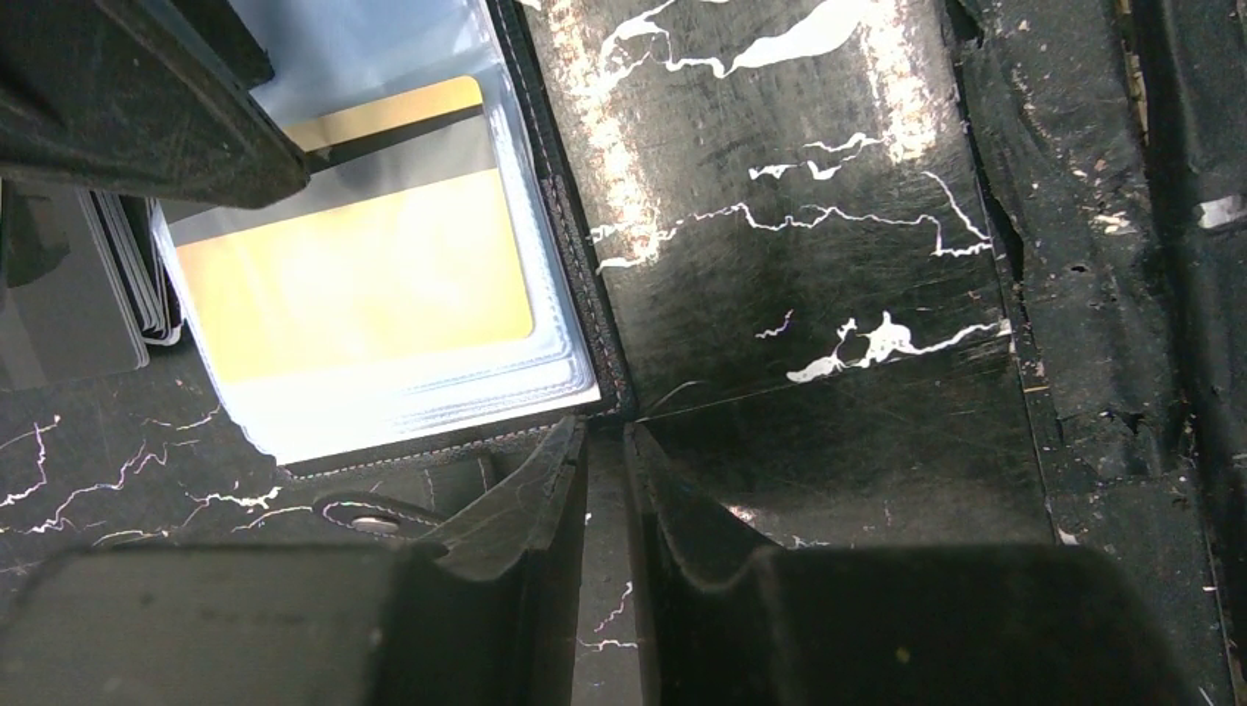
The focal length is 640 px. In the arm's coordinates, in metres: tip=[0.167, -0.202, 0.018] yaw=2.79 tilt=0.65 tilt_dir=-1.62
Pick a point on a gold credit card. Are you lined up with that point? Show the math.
Gold credit card: pixel (356, 275)
Spot straight below the gripper: (604, 430)
Offset right in the image ~ -0.054 m
Offset up in the image ~ 0.037 m
Image right, in the arm's axes = (cos(yaw), sin(yaw)) = (cos(2.79), sin(2.79)) = (-0.939, 0.344)
Image up, in the arm's axes = (-sin(yaw), cos(yaw)) = (-0.344, -0.939)
Move = offset right * image right + offset up * image up = -0.054 * (-0.939, 0.344) + 0.037 * (-0.344, -0.939) = (0.038, -0.053) m
Target = tip + move = (0.167, -0.202) + (0.038, -0.053) = (0.205, -0.255) m
Length of the move = sqrt(0.038**2 + (-0.053)**2) = 0.065 m
Lined up (within 0.02 m)? 0.065 >= 0.02, so no
